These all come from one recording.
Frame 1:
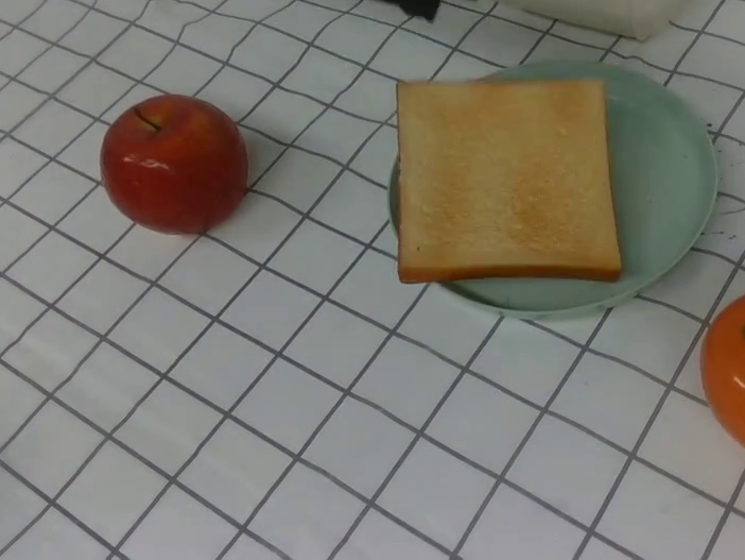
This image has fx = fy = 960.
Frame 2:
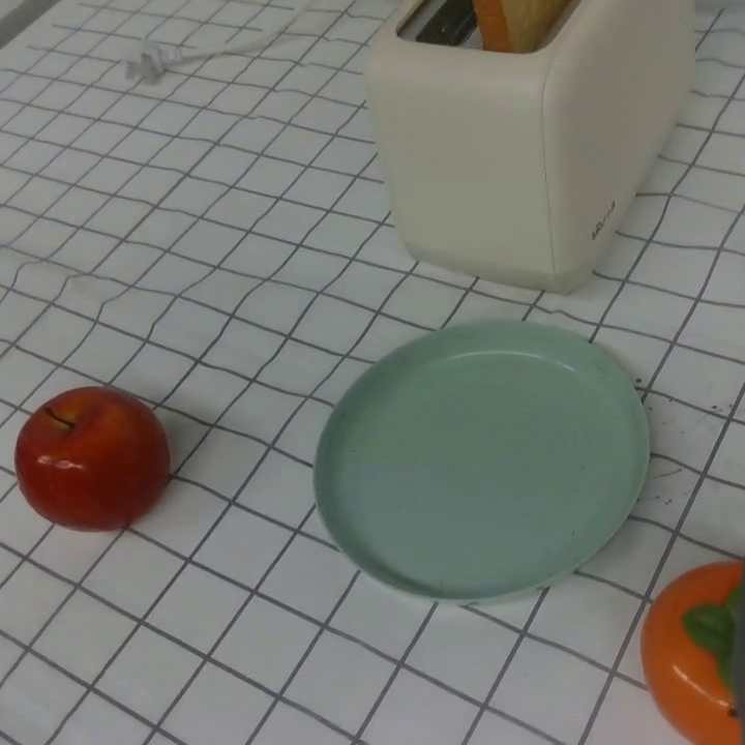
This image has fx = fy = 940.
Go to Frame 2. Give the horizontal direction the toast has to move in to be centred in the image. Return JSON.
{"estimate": "left"}
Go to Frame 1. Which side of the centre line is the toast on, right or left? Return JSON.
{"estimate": "right"}
